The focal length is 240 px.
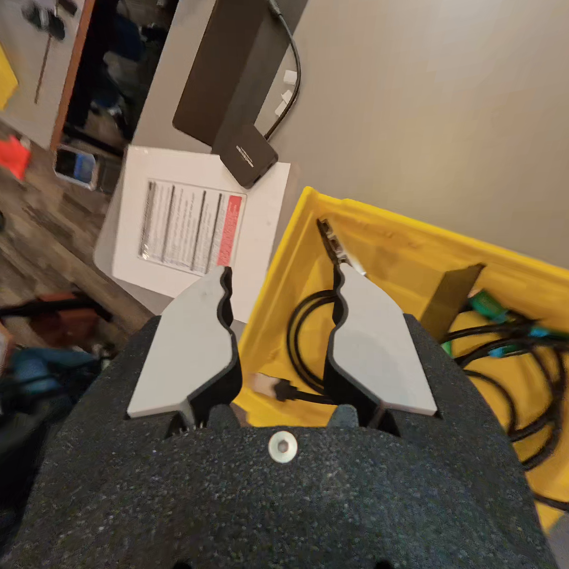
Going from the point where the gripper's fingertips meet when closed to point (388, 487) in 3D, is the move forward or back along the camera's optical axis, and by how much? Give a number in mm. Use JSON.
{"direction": "back", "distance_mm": 100}

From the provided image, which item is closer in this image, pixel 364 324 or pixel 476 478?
pixel 476 478

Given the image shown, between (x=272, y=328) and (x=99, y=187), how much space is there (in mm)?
1931

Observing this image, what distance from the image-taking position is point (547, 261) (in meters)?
0.224

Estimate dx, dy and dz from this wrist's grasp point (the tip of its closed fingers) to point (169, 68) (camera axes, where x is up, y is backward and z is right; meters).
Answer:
(0.306, -0.205, -0.168)

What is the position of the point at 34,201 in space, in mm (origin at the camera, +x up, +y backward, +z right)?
(802, -2304, -2410)

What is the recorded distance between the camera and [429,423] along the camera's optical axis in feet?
0.189

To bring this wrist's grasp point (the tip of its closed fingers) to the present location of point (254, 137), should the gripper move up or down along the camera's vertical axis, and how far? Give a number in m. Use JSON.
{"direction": "up", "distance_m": 0.174}

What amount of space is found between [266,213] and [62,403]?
6.551 ft

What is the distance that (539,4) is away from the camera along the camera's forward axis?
21.4 cm

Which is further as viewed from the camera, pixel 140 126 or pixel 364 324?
pixel 140 126

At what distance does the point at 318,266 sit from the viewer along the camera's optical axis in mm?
291

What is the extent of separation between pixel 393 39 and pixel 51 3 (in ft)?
5.348

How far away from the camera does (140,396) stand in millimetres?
63

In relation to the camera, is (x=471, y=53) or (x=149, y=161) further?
(x=149, y=161)

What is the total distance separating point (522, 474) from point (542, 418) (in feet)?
0.864

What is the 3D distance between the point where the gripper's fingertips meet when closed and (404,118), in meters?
0.239

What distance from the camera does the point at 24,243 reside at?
2.404 meters

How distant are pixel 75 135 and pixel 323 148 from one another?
1.880 m

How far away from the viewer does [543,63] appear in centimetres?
21.6

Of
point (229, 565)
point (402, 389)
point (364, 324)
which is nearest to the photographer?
point (229, 565)

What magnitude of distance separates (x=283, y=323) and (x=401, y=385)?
22.5 centimetres

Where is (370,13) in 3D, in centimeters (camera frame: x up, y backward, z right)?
(29.3, -25.8, 9.3)

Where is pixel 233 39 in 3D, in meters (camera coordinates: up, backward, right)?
(0.321, -0.313, -0.066)

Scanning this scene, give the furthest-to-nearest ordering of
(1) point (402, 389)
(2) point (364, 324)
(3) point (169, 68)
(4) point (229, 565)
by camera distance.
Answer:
(3) point (169, 68)
(2) point (364, 324)
(1) point (402, 389)
(4) point (229, 565)

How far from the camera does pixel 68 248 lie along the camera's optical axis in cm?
218.2

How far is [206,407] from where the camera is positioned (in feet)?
0.219
